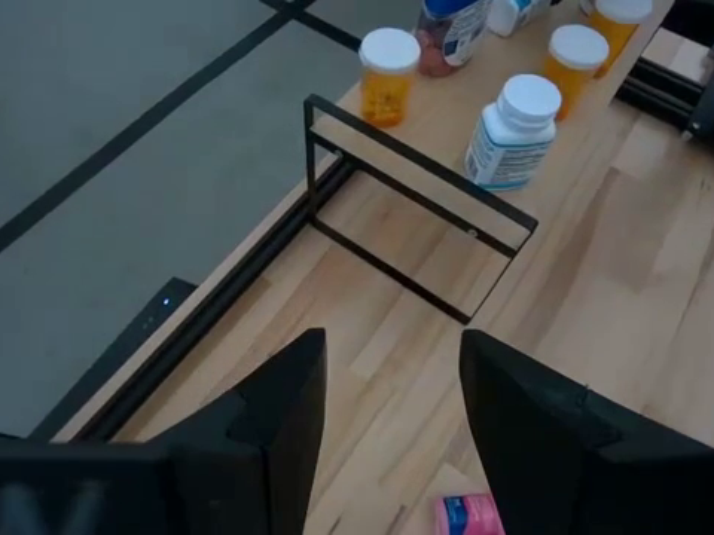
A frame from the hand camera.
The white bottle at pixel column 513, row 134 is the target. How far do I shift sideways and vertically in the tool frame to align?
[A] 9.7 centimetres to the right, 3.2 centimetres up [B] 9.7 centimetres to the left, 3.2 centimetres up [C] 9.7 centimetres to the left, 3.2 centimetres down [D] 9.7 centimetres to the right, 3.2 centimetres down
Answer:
A
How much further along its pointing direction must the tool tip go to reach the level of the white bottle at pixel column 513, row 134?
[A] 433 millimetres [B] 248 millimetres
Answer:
B
